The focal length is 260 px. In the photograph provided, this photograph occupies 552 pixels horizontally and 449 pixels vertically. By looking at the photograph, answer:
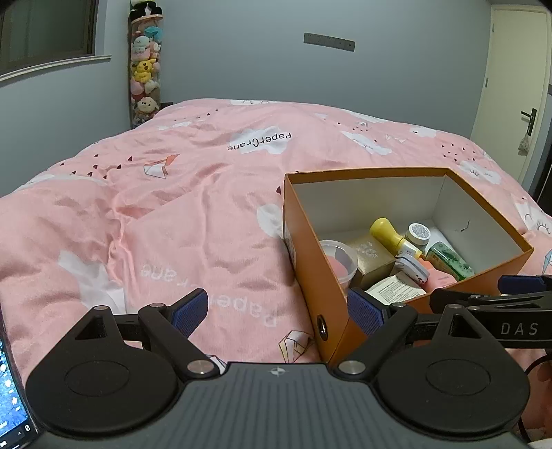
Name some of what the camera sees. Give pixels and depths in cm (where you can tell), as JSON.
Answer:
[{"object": "pink quilt", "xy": [172, 213], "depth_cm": 36.0}, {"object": "door", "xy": [511, 79]}]

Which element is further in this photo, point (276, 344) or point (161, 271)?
point (161, 271)

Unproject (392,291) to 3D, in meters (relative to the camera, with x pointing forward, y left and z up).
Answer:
(0.281, -0.137, -0.072)

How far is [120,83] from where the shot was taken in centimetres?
149.4

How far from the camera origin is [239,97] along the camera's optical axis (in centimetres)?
191.2

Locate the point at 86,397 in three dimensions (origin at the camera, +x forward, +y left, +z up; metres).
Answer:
(0.038, 0.045, -0.039)

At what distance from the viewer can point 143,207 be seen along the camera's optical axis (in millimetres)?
373

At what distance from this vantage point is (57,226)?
0.208 metres

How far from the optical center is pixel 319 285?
0.227m

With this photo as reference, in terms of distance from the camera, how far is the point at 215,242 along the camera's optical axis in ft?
1.112

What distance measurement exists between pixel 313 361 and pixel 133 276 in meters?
0.224

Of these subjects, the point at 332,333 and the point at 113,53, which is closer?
the point at 332,333

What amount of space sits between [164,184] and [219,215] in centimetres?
13.6

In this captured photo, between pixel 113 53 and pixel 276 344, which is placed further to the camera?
pixel 113 53

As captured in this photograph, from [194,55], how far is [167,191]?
1920mm

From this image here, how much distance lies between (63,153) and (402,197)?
167.3cm

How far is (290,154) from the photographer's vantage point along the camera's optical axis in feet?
1.983

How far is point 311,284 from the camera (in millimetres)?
257
